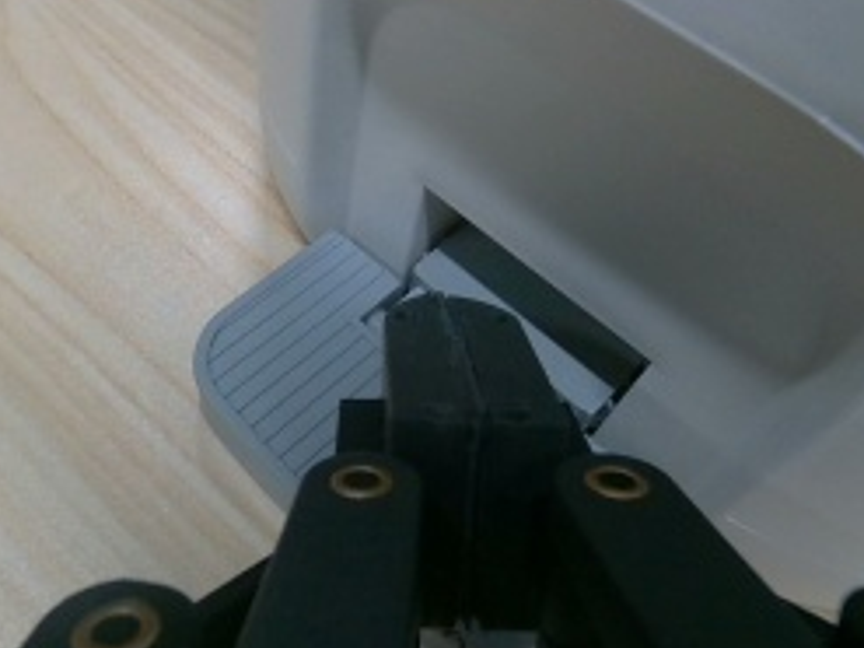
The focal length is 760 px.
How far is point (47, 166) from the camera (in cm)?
14.6
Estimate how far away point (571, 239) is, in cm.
9.7
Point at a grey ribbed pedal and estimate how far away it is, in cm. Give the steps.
Location: (288, 359)
Edge pixels: (225, 441), (377, 263)
Size in the image = √((377 − 225)² + (441 − 263)²) = 234 px
True size ≈ 3.7 cm
Depth = focal length × true size ÷ size in the image = 760 × 3.7 ÷ 234 = 12.0 cm
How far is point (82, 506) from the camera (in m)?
0.108
